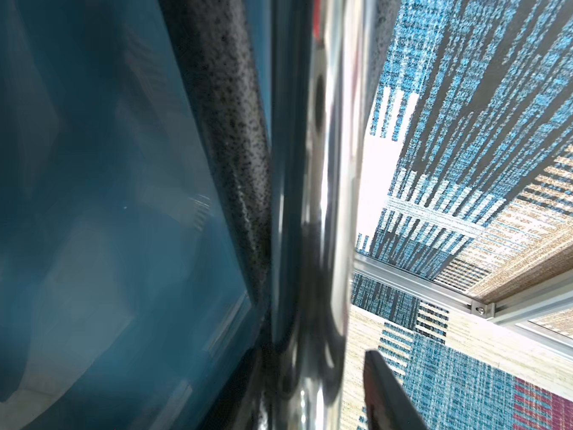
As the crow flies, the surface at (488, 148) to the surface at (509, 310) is 33.5 centimeters.
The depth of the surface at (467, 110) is 25.8 centimeters.
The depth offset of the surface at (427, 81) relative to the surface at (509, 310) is -20.7 centimeters.
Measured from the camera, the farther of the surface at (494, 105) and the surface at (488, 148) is the surface at (488, 148).
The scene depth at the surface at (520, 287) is 44.9 centimeters.
